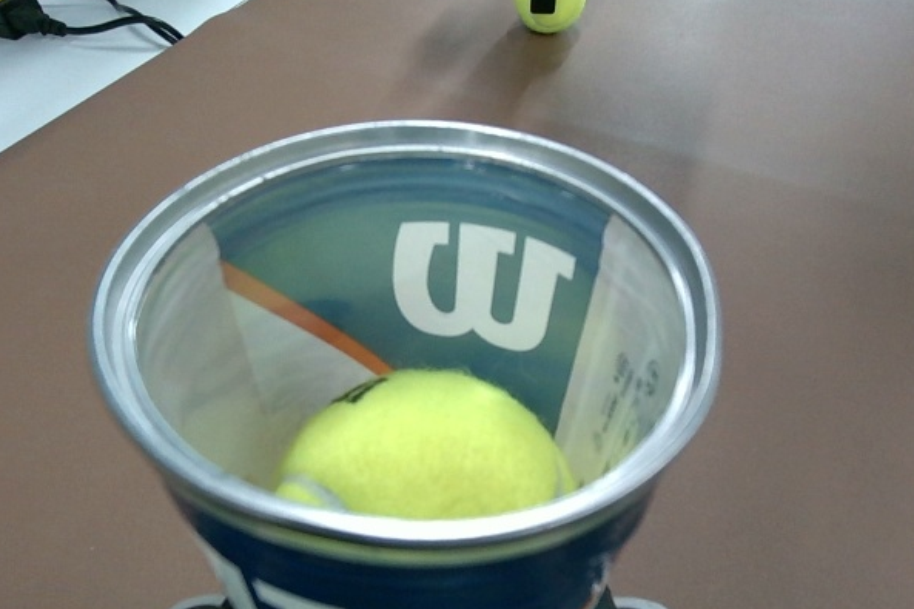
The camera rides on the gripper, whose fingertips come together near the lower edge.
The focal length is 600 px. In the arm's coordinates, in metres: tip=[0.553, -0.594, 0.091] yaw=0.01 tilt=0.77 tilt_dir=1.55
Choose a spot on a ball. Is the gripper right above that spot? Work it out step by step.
Ball: pixel (416, 443)
Spot straight below the gripper: (429, 582)
Error right in the picture ≈ -0.001 m
Error up in the picture ≈ 0.015 m
Picture right, in the arm's axes = (cos(yaw), sin(yaw)) = (cos(0.01), sin(0.01)) = (1.000, 0.010)
Picture up, in the arm's axes = (-sin(yaw), cos(yaw)) = (-0.010, 1.000)
Move = error right × picture right + error up × picture up = -0.001 × (1.000, 0.010) + 0.015 × (-0.010, 1.000) = (-0.001, 0.015) m
Target = tip + move = (0.553, -0.594) + (-0.001, 0.015) = (0.552, -0.579) m
Length of the move = √((-0.001)² + 0.015²) = 0.015 m
Lined up (within 0.02 m)? 0.015 < 0.02, so yes
